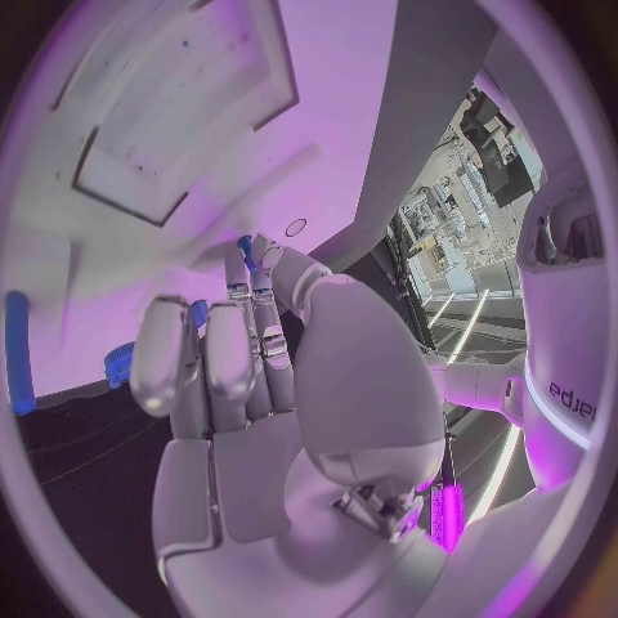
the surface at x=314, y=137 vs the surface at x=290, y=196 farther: The surface at x=290, y=196
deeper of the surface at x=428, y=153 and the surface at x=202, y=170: The surface at x=428, y=153
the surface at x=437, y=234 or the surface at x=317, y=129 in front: The surface at x=317, y=129
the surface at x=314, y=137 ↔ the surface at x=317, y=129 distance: 0.4 centimetres
